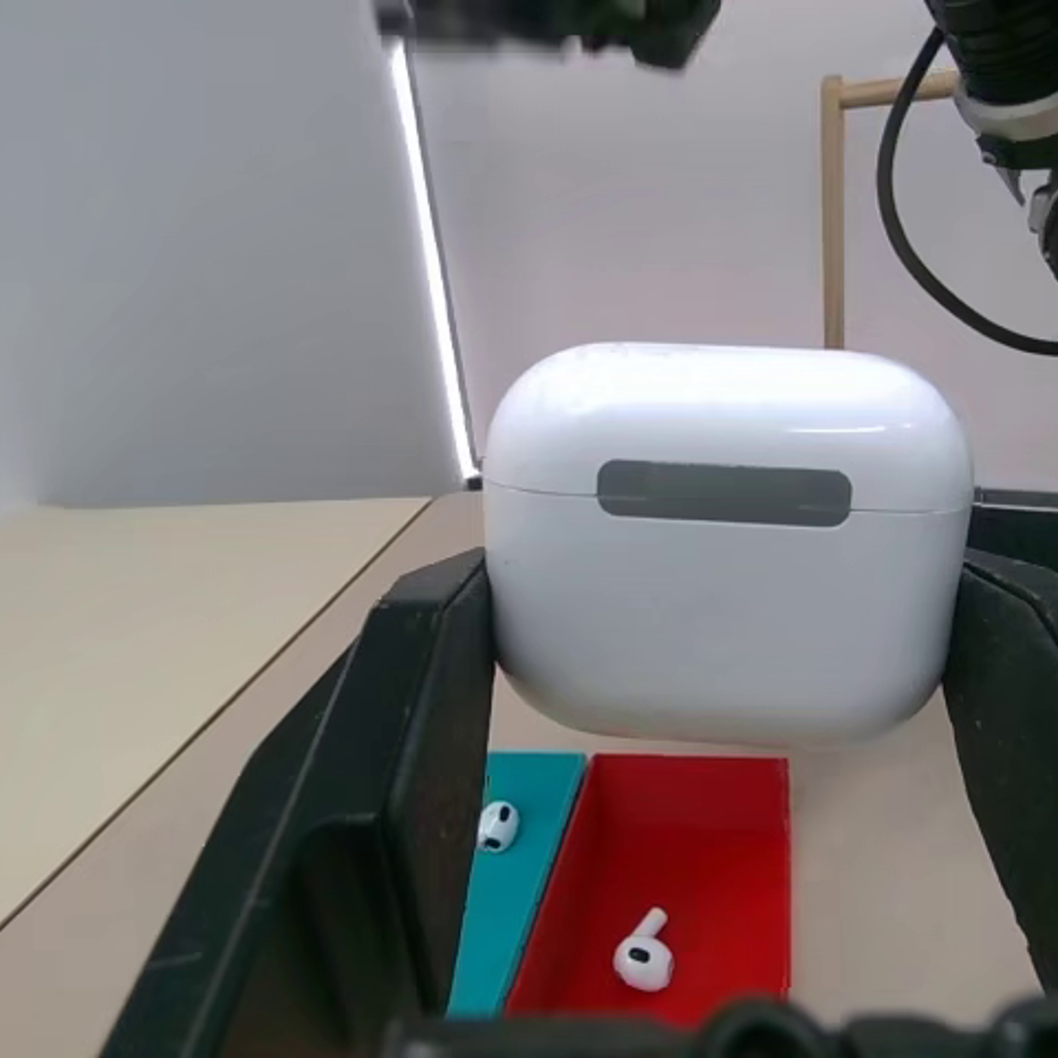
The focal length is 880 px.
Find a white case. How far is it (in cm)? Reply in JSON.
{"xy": [721, 541], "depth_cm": 8.7}
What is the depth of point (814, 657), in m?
0.089
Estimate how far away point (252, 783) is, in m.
0.064
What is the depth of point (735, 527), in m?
0.087
